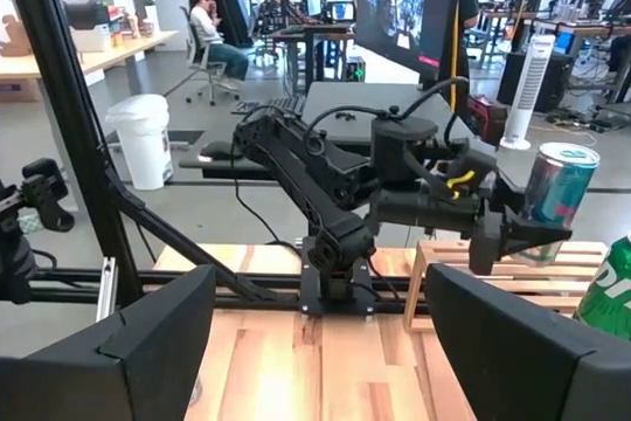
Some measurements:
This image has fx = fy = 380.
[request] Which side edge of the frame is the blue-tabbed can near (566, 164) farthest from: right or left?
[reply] left
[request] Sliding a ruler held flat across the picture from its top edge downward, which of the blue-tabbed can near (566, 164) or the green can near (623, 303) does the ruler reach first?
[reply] the blue-tabbed can
